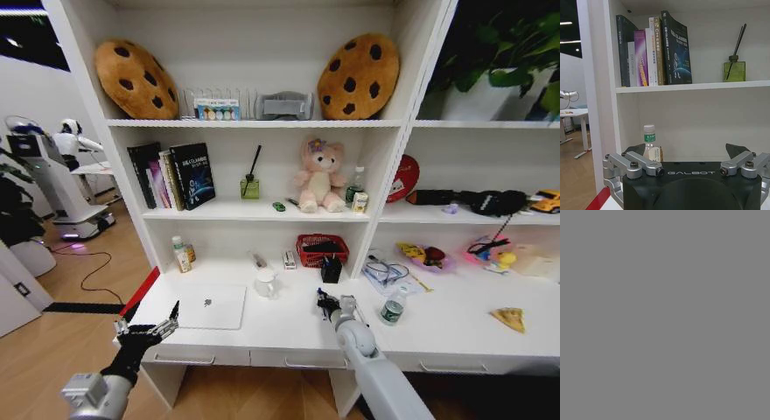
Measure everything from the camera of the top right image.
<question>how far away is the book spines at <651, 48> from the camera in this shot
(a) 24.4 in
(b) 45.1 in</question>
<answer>a</answer>
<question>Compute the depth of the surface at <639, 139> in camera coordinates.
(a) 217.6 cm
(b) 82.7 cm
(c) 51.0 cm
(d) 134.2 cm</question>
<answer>b</answer>
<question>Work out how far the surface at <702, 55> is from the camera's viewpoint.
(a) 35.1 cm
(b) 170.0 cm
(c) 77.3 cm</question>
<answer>c</answer>
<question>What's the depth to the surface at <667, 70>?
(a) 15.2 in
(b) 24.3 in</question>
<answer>b</answer>
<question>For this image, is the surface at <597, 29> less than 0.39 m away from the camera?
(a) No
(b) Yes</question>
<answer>a</answer>
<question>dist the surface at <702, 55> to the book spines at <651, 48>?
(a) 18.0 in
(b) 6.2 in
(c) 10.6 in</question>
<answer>c</answer>
